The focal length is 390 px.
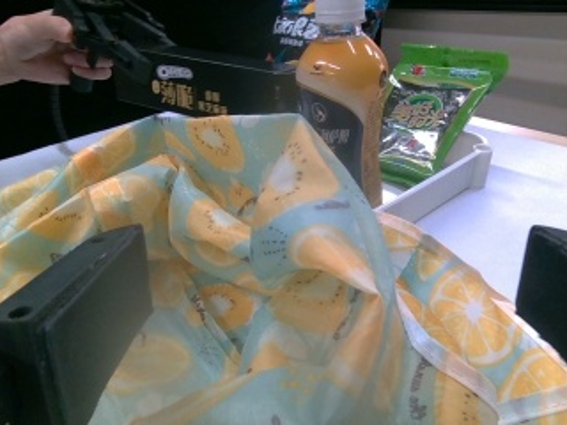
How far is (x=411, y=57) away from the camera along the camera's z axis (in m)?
0.400

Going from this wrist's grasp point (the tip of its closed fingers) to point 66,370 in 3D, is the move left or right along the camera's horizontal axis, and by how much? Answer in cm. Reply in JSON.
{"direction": "left", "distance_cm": 4.8}

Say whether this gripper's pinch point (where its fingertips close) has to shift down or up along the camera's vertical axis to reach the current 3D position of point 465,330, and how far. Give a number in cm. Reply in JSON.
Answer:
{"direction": "down", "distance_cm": 4.7}

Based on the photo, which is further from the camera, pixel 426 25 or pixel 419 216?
pixel 426 25

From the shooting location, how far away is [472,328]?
0.171 metres

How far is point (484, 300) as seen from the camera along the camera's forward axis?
0.590 ft

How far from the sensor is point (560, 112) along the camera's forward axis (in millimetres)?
1234

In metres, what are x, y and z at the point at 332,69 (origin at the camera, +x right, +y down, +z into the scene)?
(0.029, -0.085, 0.229)

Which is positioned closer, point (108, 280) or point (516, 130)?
point (108, 280)

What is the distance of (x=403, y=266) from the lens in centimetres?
20.6

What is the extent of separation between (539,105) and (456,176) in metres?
1.256

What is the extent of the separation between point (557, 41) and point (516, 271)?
1288 mm

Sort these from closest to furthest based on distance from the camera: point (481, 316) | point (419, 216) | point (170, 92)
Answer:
point (481, 316) → point (419, 216) → point (170, 92)

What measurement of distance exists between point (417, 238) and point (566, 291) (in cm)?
13.8

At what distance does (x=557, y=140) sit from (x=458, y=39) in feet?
3.783

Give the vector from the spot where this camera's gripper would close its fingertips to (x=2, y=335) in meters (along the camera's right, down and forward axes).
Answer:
(-0.054, 0.011, -0.055)

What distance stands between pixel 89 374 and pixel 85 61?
1.365ft

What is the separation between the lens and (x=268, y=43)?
0.440 metres

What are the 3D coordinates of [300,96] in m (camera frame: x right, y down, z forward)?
(0.011, -0.076, 0.253)

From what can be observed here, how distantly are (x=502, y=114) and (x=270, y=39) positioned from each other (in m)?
1.270

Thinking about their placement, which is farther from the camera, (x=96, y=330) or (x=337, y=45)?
(x=337, y=45)

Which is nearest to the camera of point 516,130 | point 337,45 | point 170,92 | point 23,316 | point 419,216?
point 23,316

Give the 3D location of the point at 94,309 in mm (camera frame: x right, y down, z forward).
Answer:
(-34, 18, 71)

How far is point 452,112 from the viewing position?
34.8 centimetres

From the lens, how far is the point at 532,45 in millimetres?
1221

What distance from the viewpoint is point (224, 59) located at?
0.355 metres

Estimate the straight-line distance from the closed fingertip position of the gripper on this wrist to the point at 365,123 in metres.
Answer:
0.155
